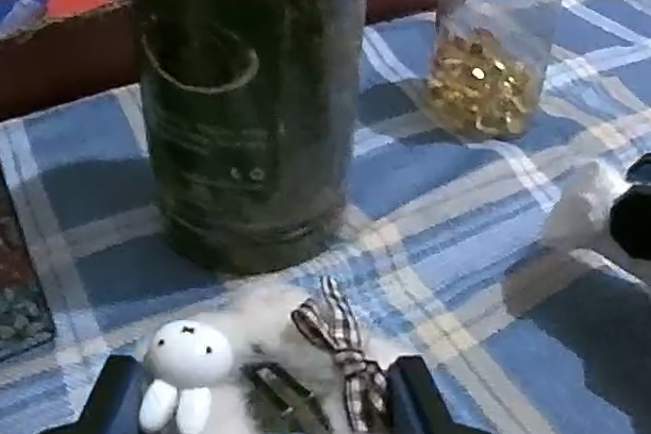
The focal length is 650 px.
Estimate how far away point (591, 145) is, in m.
0.220
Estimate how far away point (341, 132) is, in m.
0.163
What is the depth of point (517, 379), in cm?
14.9
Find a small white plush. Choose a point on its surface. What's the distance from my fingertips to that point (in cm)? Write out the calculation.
Where the fingertips would meet: at (262, 377), depth: about 13.1 cm
Small white plush: at (187, 354), depth: about 11.4 cm
Ahead = object depth - fingertip depth = 11.4 - 13.1 = -1.7 cm
Right of the fingertips: about -1.3 cm
Down from the fingertips: about -0.8 cm
Distance = sqrt(ahead^2 + right^2 + down^2) = sqrt((-1.7)^2 + (-1.3)^2 + (-0.8)^2) = 2.3 cm
